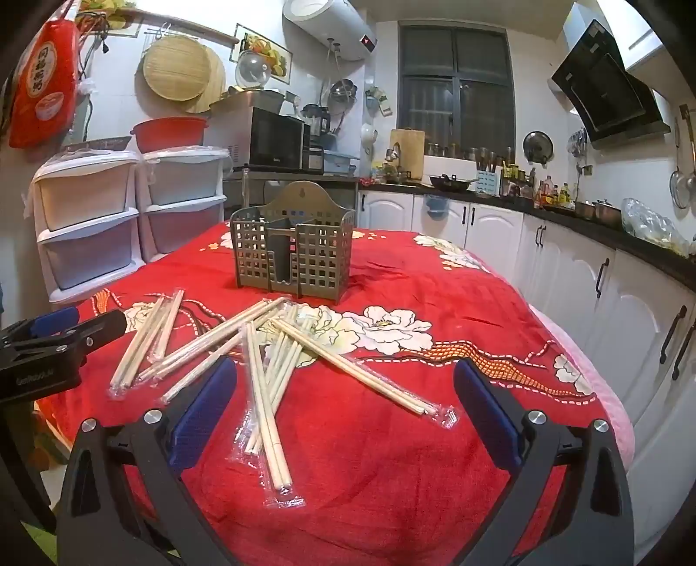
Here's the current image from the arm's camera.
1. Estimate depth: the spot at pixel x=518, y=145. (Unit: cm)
177 centimetres
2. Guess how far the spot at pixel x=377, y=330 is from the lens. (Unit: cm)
30 centimetres
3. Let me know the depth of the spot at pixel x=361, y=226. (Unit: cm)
204 centimetres
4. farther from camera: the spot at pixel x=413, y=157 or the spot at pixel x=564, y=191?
The spot at pixel x=413, y=157
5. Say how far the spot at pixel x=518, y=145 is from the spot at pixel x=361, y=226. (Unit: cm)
165 centimetres
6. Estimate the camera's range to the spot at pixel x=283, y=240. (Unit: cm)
38 centimetres
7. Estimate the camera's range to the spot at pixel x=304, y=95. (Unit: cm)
163 centimetres
